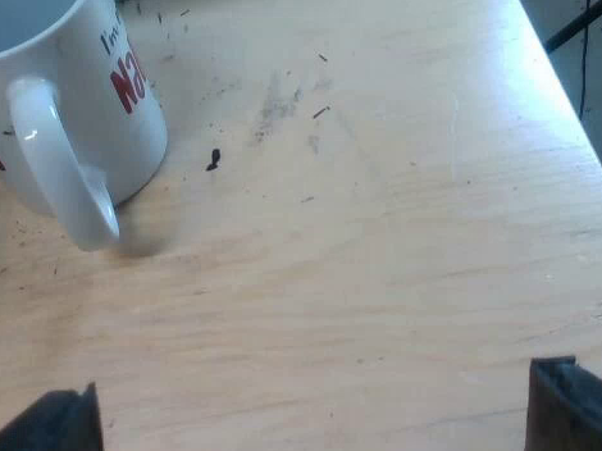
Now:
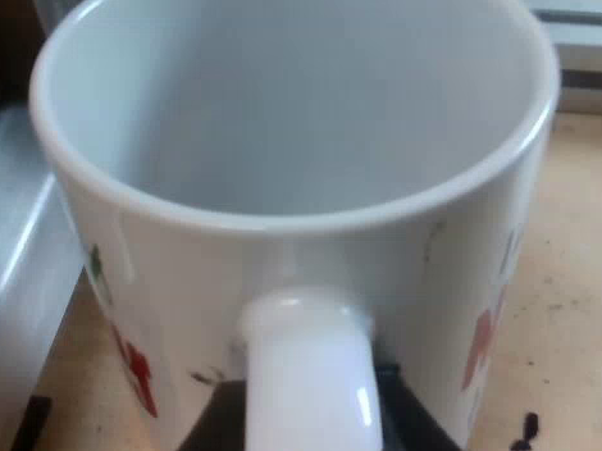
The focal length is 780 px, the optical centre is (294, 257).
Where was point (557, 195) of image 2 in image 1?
[214, 30]
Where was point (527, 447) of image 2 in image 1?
[215, 166]
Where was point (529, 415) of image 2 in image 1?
[214, 150]
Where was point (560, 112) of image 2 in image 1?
out of view
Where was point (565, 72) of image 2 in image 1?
out of view
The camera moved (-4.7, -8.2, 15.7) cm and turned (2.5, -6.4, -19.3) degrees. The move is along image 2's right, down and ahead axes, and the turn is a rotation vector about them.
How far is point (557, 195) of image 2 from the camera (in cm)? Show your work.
In image 1: (214, 30)
Lens distortion: small
Corrected for the turn = (214, 30) rotated by (-2.5, 6.4, 19.3) degrees = (373, 67)
Disparity in x = 373 - 557 = -184 px
Pixels from centre = 373 - 294 = 79 px
Depth = (focal length · move right - pixels from centre · move ahead) / disparity = (780 · (-4.7) - 79 · 15.7) / (-184) = (-3666 - 1240.3) / (-184) = -4906.3 / (-184) = 26.7 cm
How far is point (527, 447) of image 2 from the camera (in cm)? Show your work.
In image 1: (215, 166)
Lens distortion: small
Corrected for the turn = (215, 166) rotated by (-2.5, 6.4, 19.3) degrees = (329, 194)
Disparity in y = 194 - 447 = -253 px
Pixels from centre = 194 - 257 = -63 px
Depth = (focal length · move down - pixels from centre · move ahead) / disparity = (780 · (-8.2) - (-63) · 15.7) / (-253) = (-6396 - (-989.1)) / (-253) = -5406.9 / (-253) = 21.4 cm
